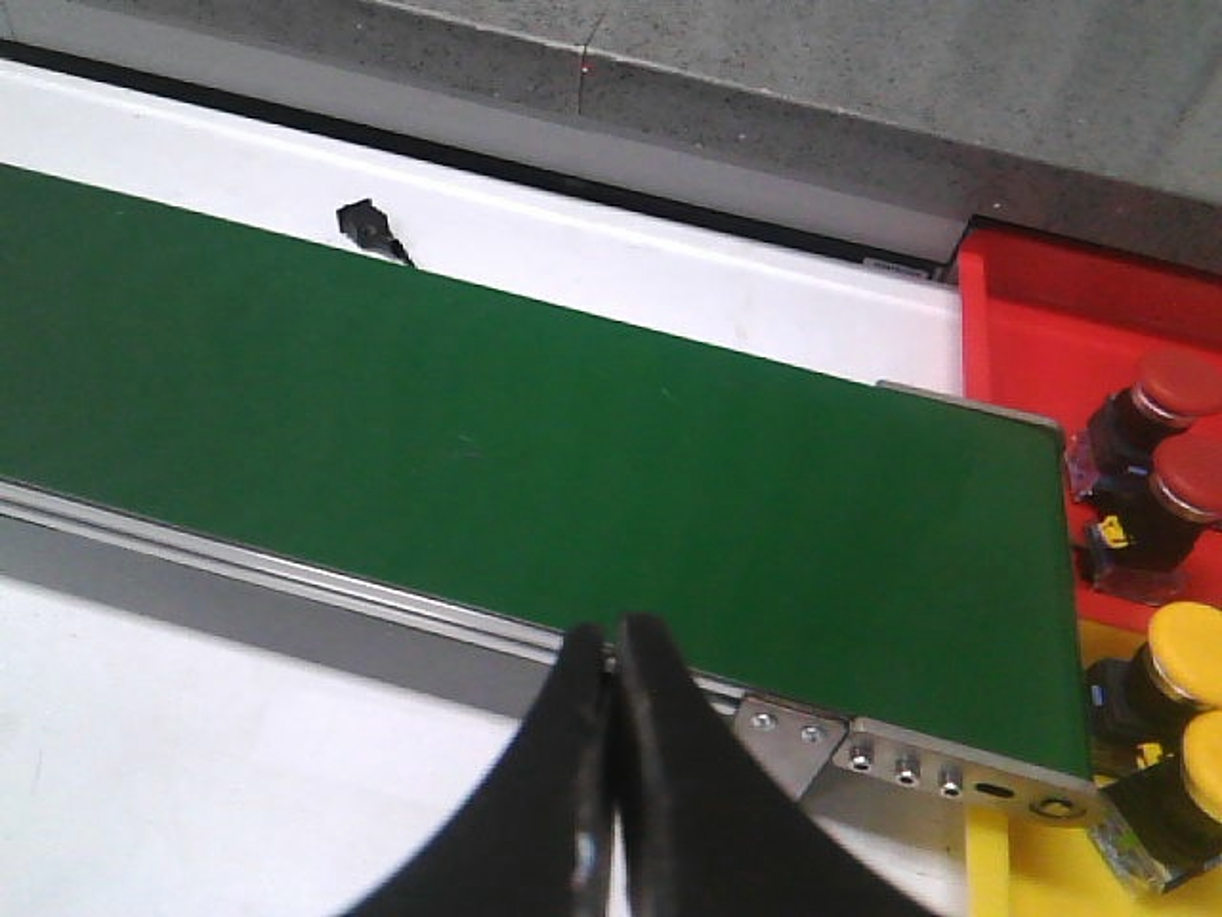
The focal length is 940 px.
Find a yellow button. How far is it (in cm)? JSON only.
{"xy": [1186, 629], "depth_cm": 31.9}
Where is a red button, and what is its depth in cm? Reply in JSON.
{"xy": [1180, 381], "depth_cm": 39.9}
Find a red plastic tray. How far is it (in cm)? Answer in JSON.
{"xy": [1062, 316], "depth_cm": 53.4}
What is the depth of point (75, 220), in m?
0.396
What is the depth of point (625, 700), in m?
0.091
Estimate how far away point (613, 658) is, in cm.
10.7
